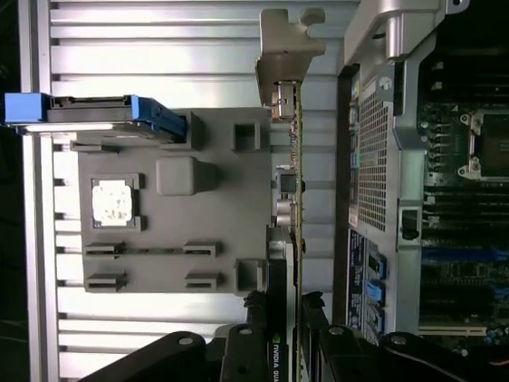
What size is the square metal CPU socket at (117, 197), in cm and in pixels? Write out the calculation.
True size ≈ 6.2 cm
Edges: (117, 174), (117, 230)
Size in the image = 230 - 174 = 56 px
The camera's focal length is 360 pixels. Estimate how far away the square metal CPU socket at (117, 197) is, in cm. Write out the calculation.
Distance = focal length * true size / size in the image = 360 * 6.2 / 56 = 39.9 cm
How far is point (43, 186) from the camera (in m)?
0.415
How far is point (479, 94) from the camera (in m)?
0.372
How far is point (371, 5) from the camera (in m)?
0.248
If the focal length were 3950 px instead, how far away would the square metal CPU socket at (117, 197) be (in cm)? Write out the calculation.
Distance = focal length * true size / size in the image = 3950 * 6.2 / 56 = 437.3 cm
